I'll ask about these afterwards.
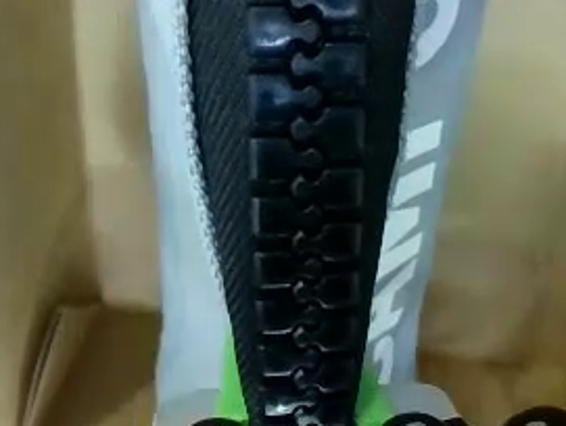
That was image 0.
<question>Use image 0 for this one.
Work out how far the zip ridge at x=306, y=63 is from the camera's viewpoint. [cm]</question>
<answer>8.2 cm.</answer>
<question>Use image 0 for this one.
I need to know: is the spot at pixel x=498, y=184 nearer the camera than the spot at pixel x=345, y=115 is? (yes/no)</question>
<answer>No.</answer>
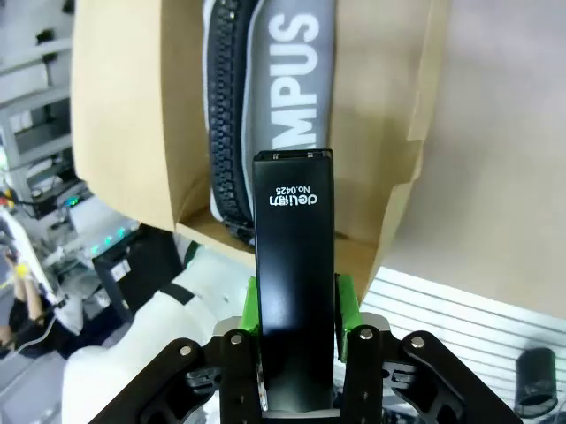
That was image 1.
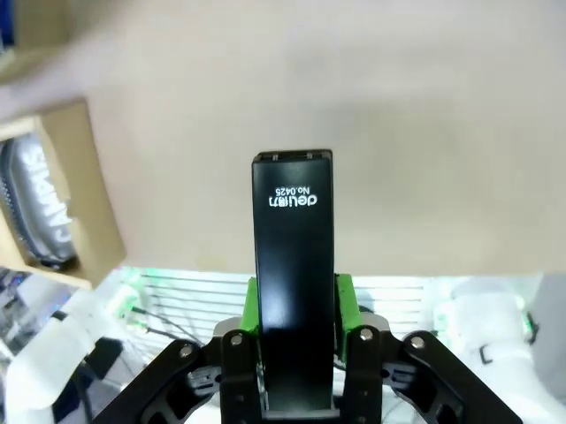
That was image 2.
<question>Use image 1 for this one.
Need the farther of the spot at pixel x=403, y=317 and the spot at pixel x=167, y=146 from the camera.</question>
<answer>The spot at pixel x=403, y=317.</answer>
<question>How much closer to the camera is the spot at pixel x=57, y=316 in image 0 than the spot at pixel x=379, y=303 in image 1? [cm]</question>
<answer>27.4 cm.</answer>
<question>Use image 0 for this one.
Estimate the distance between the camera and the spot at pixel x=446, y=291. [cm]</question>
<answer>26.0 cm.</answer>
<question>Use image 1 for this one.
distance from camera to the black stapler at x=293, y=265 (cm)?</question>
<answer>10.9 cm.</answer>
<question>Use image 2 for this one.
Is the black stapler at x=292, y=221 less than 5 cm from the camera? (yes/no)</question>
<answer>No.</answer>
